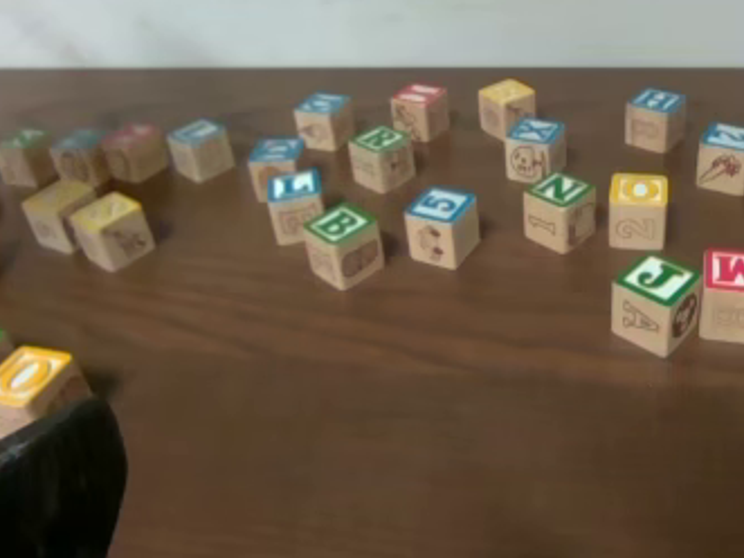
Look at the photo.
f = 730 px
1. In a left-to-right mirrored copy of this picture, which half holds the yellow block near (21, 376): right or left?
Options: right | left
right
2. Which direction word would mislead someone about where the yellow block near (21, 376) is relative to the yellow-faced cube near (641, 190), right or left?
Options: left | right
right
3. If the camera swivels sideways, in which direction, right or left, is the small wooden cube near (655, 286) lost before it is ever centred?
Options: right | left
left
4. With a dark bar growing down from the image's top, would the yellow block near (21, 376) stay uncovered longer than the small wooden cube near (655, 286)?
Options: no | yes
yes
